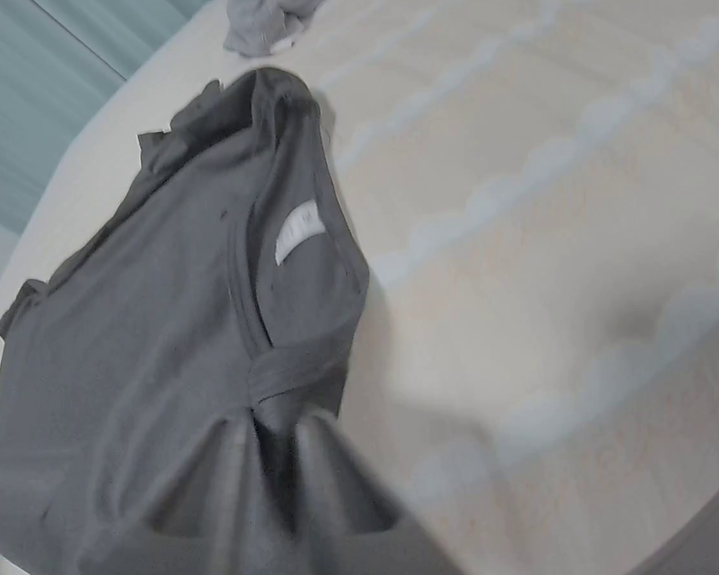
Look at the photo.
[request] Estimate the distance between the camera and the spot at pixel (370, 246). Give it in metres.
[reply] 0.146 m
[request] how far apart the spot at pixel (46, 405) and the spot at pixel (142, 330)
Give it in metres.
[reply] 0.142 m
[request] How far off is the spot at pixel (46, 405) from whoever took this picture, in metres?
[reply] 0.194 m
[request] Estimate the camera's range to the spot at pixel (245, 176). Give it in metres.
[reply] 0.205 m
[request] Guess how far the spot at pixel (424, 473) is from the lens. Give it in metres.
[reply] 0.103 m
